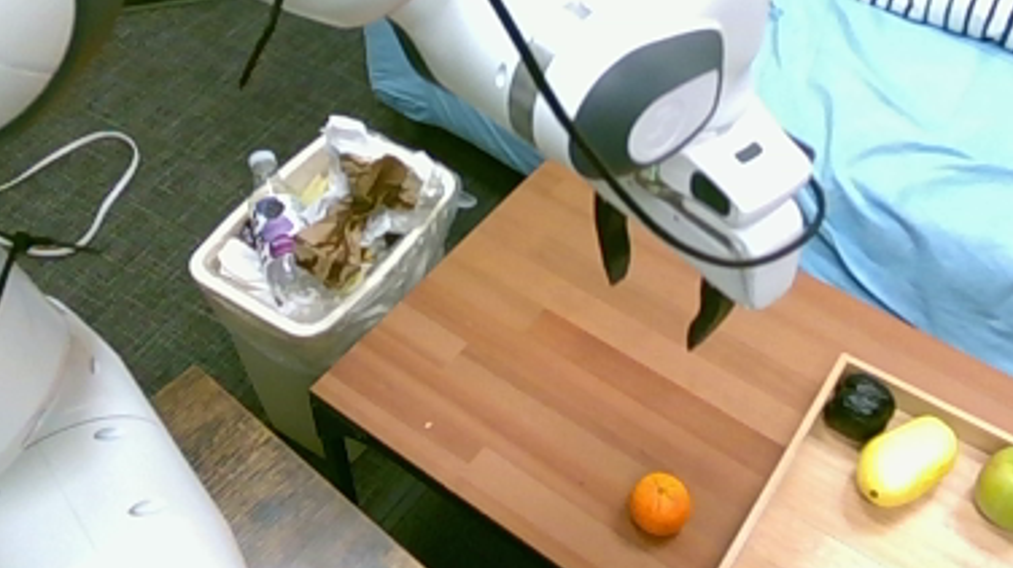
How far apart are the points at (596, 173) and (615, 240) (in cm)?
24.9
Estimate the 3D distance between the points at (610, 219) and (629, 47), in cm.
27.8
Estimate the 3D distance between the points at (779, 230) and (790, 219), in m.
0.01
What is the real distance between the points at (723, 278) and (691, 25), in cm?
20.2
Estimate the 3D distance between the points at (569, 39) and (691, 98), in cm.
7.5
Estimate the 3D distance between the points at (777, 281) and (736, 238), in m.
0.05
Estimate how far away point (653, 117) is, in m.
0.57
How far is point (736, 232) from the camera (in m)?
0.67
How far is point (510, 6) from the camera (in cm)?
59.9
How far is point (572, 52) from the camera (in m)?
0.57
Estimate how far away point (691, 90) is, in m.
0.58
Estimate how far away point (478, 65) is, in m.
0.61
